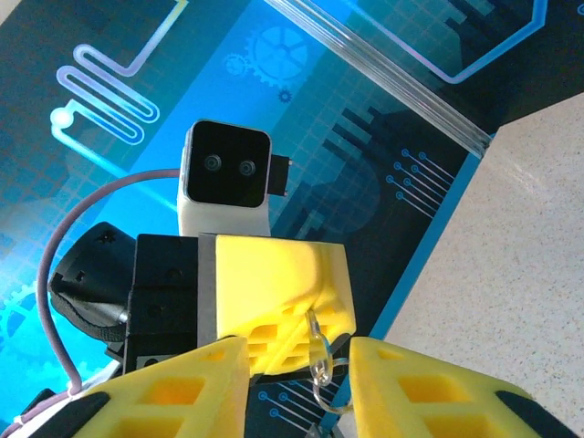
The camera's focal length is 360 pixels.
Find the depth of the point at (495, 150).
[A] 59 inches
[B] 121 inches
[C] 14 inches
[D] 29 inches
D

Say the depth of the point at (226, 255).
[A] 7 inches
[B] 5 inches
B

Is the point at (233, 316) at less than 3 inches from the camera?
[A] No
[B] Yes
A

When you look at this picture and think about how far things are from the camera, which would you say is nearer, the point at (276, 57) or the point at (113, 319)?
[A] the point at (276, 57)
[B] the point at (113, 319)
B

